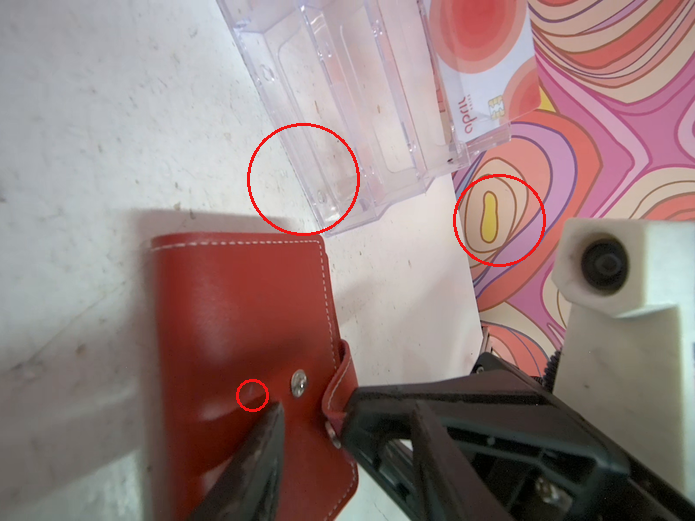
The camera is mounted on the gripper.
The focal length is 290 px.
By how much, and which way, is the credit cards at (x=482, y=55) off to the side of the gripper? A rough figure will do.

Right 8 cm.

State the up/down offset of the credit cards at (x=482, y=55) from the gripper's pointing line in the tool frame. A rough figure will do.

Up 11 cm.

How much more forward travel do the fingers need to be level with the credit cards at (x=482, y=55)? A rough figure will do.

12 cm.

